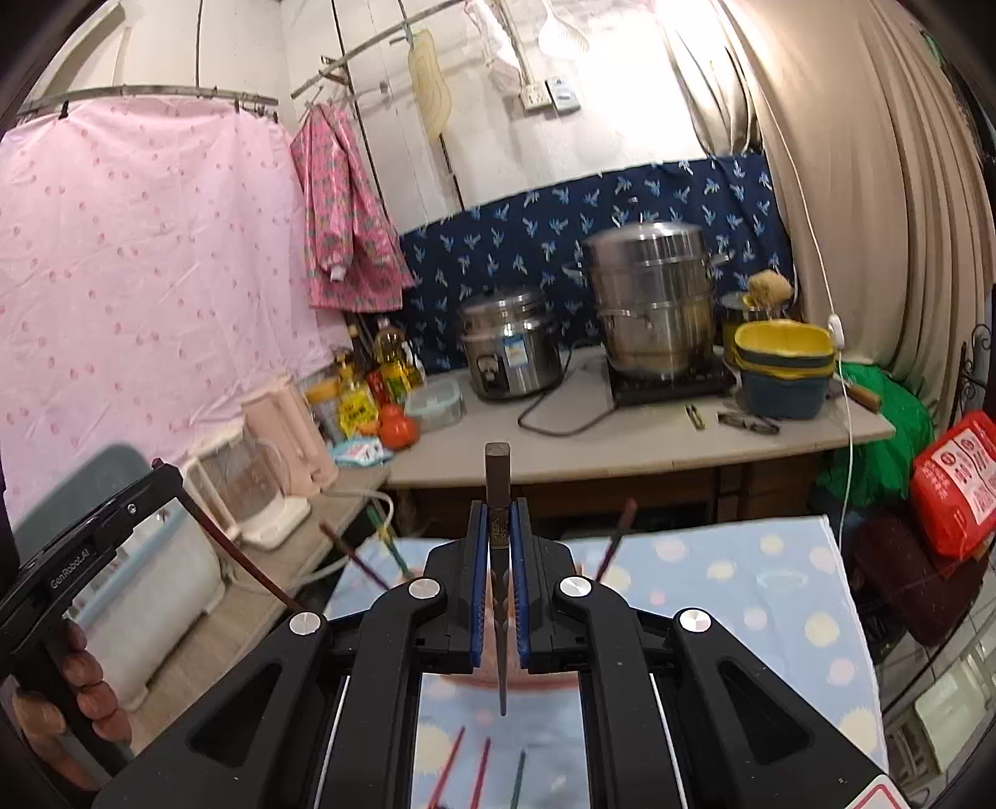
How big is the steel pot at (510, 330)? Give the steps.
Physical size ≈ 26.5 cm
Edge pixels: (505, 291), (516, 396)
Size in pixels = √((516 - 505)² + (396 - 291)²) = 106 px
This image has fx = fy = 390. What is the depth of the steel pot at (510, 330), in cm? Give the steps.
Depth = focal length × physical size / size in pixels = 390 × 26.5 / 106 = 97.5 cm
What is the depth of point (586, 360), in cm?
114.5
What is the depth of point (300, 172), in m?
0.96
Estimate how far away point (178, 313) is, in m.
0.64
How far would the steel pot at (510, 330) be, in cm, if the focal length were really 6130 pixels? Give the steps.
Depth = focal length × physical size / size in pixels = 6130 × 26.5 / 106 = 1532.5 cm
